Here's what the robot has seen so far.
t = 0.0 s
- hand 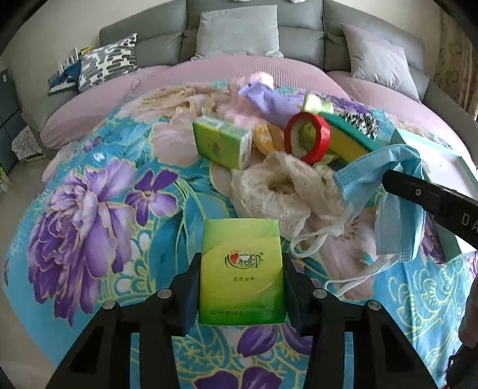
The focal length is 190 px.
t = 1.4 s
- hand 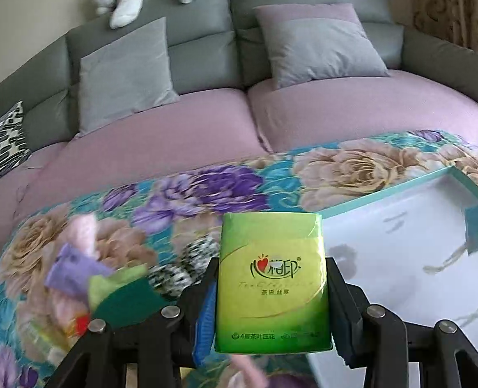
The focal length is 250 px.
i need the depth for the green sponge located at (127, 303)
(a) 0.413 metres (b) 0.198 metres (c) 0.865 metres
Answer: b
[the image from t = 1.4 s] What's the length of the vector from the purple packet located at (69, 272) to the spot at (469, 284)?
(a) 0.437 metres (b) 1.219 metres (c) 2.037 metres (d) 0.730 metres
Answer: a
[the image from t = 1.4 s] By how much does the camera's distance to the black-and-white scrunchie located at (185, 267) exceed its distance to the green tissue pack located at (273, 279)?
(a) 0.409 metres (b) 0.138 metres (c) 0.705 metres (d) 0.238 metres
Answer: b
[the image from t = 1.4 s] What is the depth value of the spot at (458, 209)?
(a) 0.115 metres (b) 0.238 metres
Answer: b
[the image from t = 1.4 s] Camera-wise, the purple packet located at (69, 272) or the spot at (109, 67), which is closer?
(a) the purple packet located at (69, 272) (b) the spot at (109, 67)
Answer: a
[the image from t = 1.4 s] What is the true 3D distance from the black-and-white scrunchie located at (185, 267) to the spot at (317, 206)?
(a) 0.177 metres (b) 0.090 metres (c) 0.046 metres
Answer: a
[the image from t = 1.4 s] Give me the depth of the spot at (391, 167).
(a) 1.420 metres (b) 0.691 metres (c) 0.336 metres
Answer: c
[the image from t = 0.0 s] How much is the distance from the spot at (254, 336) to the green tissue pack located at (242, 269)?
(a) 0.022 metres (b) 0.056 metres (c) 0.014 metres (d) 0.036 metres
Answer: b
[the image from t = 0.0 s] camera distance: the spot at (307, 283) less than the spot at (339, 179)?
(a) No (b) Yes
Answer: b
